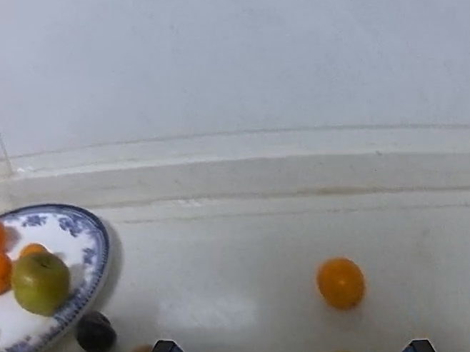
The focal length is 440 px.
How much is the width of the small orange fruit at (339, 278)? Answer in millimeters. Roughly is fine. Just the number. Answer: 32
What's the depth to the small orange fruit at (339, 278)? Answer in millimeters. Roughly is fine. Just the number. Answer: 300
